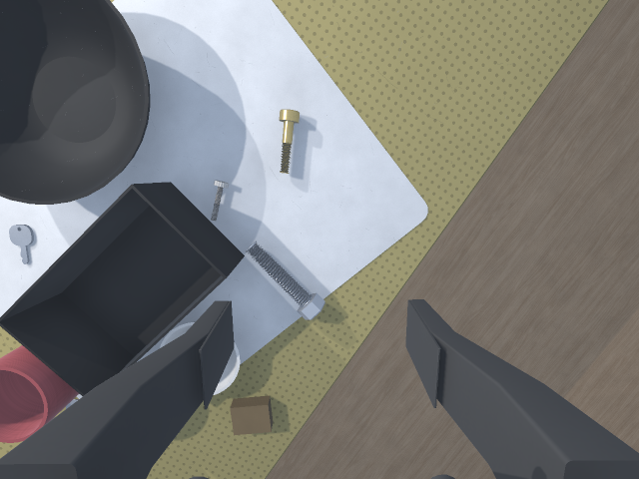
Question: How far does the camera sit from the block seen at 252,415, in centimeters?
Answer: Approx. 39.5 cm.

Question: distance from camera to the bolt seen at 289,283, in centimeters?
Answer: Approx. 36.8 cm.

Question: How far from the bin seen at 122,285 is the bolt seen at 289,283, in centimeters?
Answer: Approx. 17.5 cm.

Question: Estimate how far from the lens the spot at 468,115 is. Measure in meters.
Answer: Approx. 0.360 m.

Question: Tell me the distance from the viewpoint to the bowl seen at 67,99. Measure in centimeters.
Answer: Approx. 34.6 cm.

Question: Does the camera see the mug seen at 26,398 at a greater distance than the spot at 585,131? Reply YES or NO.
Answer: NO.

